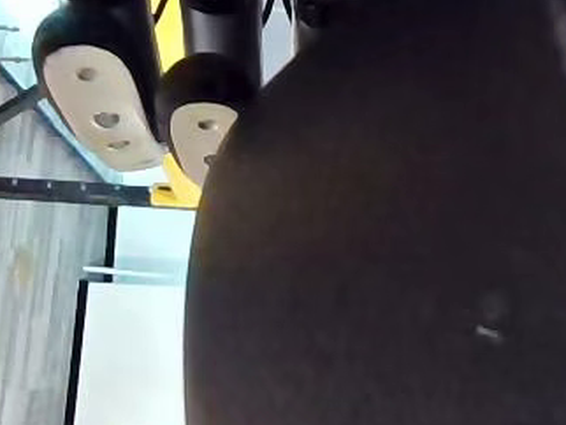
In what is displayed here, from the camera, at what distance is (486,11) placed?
0.057 meters

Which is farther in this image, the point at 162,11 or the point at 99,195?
the point at 99,195

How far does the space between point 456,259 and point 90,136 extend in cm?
8.1

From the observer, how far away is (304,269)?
64 millimetres

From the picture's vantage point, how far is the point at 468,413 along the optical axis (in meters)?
0.052

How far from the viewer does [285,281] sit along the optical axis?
0.215 ft

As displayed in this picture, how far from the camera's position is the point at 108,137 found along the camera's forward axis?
0.110m

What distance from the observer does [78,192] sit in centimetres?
86.8

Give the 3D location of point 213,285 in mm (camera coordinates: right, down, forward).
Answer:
(-10, 10, 75)

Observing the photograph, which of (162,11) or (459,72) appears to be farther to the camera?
(162,11)

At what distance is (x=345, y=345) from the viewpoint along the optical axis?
59 millimetres

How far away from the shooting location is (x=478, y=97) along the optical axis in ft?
0.181

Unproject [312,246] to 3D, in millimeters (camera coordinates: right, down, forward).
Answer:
(3, 4, 64)

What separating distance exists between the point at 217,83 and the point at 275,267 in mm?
44

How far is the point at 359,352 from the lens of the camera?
0.058 meters

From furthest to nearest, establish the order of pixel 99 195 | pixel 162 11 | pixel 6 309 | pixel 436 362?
1. pixel 6 309
2. pixel 99 195
3. pixel 162 11
4. pixel 436 362

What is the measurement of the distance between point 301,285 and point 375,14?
35mm

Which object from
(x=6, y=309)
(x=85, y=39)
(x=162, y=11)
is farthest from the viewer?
(x=6, y=309)

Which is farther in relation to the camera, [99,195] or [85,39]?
[99,195]

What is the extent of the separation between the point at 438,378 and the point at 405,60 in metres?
0.036

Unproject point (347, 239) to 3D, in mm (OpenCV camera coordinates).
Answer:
(7, 3, 61)
